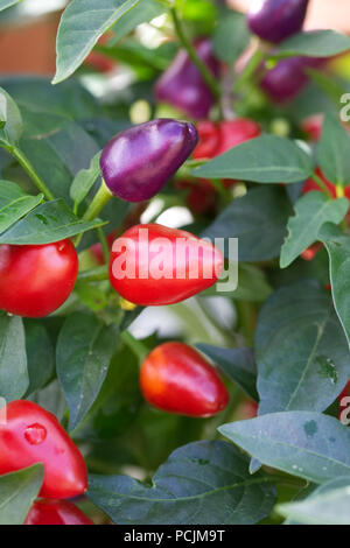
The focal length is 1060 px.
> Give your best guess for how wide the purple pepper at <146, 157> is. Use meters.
0.014m
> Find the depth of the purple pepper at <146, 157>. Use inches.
8.8in
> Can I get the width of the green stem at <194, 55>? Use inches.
0.1in
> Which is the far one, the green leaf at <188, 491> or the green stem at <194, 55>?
The green stem
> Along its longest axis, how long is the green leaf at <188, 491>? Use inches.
1.6in
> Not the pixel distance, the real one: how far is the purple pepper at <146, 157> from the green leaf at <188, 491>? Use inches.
2.9in
